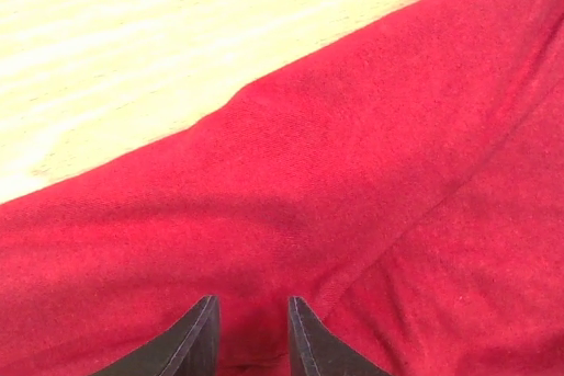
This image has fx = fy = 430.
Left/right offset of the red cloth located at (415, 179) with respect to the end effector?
right: 62 millimetres

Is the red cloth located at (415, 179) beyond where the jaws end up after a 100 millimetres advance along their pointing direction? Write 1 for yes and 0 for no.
0

